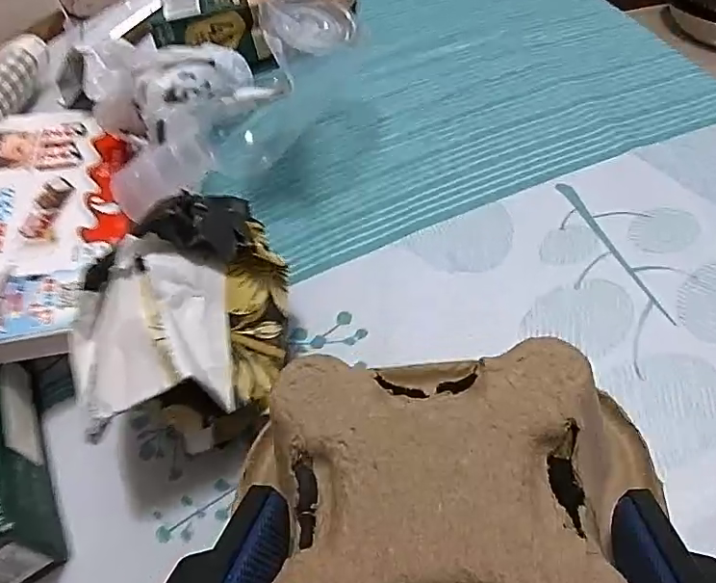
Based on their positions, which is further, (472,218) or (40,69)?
(40,69)

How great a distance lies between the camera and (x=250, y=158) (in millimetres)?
249

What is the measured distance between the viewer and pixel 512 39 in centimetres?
27.6

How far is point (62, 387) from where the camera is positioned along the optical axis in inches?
8.31

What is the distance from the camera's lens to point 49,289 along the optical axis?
0.210 m

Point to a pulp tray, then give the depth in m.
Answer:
[444, 562], 0.077 m

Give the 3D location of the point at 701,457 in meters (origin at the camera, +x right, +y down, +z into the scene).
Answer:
(0.090, 0.043, 0.134)

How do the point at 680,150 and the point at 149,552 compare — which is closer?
the point at 149,552

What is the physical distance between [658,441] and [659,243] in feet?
0.233

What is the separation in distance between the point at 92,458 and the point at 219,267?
85 mm

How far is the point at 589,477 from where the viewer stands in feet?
0.308

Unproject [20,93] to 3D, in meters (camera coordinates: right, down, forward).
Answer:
(-0.263, -0.154, 0.386)

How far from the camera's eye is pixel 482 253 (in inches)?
7.64

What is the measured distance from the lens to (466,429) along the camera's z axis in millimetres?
96

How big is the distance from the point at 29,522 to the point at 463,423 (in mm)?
146

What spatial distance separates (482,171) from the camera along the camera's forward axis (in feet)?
0.717

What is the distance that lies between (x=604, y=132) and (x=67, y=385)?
9.17 inches

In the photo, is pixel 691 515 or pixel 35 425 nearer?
pixel 691 515
